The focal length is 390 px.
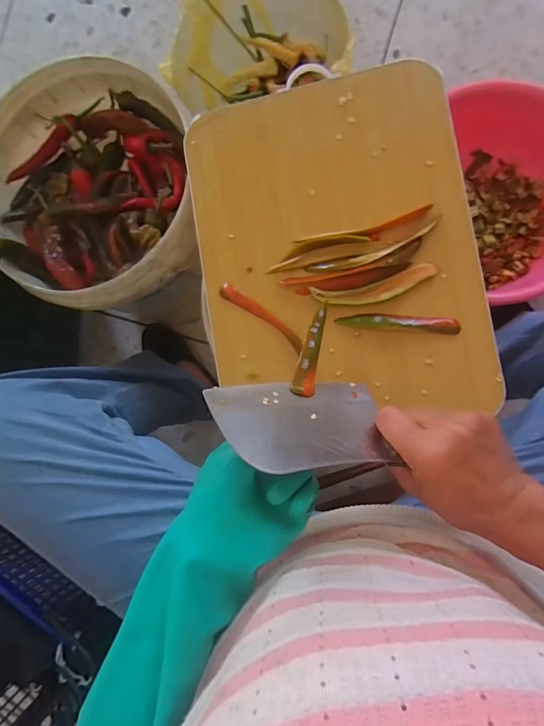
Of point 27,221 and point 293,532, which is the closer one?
point 293,532

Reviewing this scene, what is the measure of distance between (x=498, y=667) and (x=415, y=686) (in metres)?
0.037

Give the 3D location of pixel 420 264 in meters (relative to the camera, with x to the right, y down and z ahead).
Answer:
(0.157, -0.104, 0.413)

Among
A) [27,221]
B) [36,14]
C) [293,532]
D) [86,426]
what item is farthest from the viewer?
[36,14]

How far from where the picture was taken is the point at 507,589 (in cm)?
29.6

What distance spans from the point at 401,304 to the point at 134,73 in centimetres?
45.7

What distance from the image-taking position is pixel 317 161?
439 millimetres

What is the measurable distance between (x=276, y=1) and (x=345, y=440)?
643mm

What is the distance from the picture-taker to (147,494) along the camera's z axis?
1.314ft

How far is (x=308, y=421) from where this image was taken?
0.293 metres

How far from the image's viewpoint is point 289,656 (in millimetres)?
195

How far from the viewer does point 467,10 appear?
795 millimetres

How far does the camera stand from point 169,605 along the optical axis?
0.256 m

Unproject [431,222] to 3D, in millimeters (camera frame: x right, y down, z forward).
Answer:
(166, -147, 409)

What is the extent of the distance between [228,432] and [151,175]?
0.473m

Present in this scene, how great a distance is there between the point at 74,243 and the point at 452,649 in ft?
2.046

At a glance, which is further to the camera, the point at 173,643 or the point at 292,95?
the point at 292,95

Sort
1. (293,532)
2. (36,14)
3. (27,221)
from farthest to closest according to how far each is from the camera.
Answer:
(36,14) → (27,221) → (293,532)

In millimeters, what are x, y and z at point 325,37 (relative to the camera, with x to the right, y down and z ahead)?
(80, -485, 585)

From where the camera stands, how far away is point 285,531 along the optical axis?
0.286 meters

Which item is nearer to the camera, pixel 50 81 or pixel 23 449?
pixel 23 449

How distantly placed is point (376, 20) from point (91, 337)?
88.8cm

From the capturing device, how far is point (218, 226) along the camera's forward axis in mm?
443
